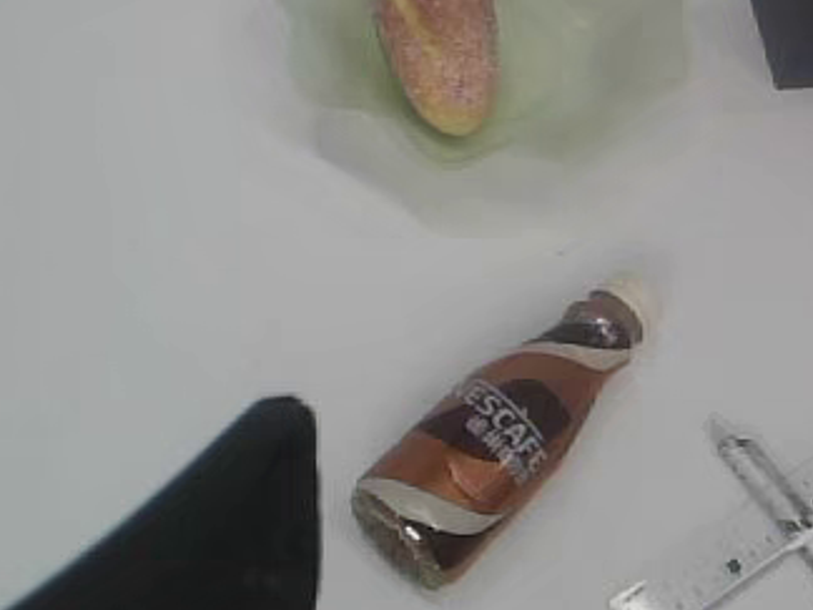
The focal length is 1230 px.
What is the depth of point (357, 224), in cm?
62.1
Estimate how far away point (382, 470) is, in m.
0.508
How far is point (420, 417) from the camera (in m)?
0.571
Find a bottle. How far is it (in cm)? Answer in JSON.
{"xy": [510, 433], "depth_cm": 51.4}
